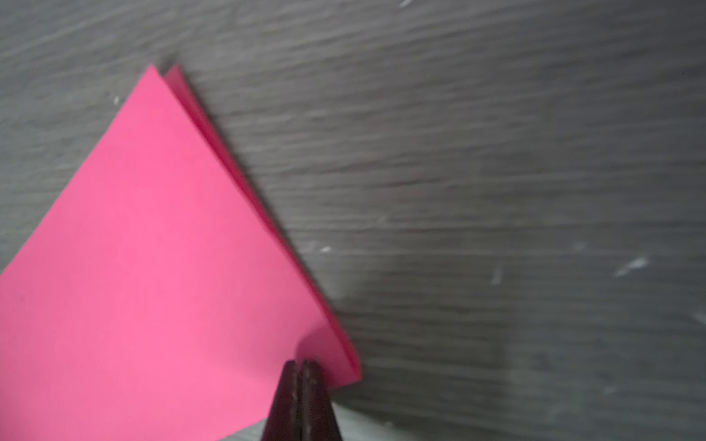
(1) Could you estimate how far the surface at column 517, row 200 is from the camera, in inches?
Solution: Close to 3.0 inches.
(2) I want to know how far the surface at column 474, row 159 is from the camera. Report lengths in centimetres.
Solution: About 7.6 centimetres.
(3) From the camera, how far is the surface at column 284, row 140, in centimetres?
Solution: 8.3 centimetres from the camera.
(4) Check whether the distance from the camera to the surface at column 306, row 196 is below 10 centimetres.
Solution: Yep.
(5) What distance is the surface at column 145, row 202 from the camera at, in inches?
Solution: About 3.7 inches from the camera.
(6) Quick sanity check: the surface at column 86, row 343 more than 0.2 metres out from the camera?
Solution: Nope.
